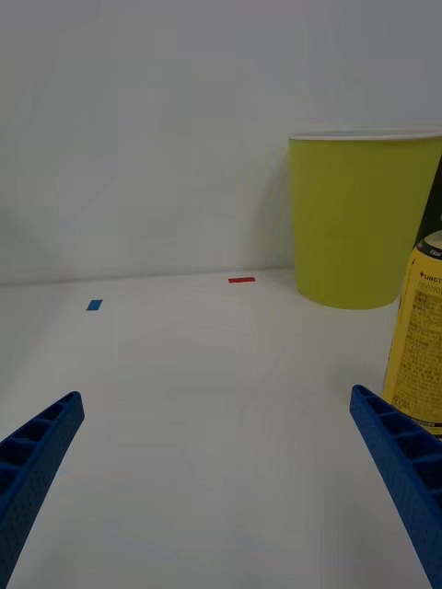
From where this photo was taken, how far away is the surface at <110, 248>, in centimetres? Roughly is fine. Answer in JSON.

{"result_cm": 63}

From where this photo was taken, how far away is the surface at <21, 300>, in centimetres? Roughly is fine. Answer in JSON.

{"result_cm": 60}

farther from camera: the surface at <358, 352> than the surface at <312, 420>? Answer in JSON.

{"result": true}

